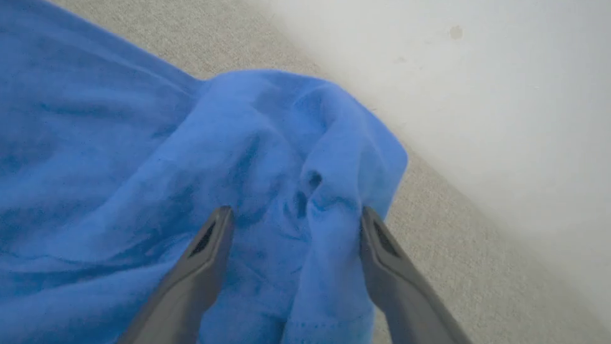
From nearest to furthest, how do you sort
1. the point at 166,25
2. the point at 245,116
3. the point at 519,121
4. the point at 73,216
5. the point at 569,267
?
the point at 73,216
the point at 245,116
the point at 166,25
the point at 519,121
the point at 569,267

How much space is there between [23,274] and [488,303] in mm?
246

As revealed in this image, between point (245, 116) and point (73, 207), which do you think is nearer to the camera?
point (73, 207)

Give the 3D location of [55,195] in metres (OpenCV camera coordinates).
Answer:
(-0.089, 0.009, 0.105)

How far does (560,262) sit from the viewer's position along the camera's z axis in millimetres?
346

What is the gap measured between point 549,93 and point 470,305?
176 millimetres

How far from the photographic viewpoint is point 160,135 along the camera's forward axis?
13.6 centimetres

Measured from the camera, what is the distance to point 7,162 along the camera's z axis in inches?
4.08

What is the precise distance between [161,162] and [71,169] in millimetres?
35

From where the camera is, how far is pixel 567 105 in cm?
24.1

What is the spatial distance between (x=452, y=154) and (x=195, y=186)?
289 mm

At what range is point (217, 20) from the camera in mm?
215

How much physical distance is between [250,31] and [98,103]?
13.3 centimetres

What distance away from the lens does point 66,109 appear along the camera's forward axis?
0.118m

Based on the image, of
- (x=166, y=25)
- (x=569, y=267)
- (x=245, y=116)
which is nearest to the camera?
(x=245, y=116)

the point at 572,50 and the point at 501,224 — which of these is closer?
the point at 572,50

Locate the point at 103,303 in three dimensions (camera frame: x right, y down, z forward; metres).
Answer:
(-0.063, 0.041, 0.092)

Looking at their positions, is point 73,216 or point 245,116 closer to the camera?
point 73,216

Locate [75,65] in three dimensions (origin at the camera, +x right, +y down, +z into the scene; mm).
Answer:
(-96, -45, 124)

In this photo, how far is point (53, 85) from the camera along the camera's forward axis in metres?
0.116

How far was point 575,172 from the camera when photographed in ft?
0.890

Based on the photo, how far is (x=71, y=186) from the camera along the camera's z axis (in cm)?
10.9

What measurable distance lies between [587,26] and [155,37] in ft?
0.913
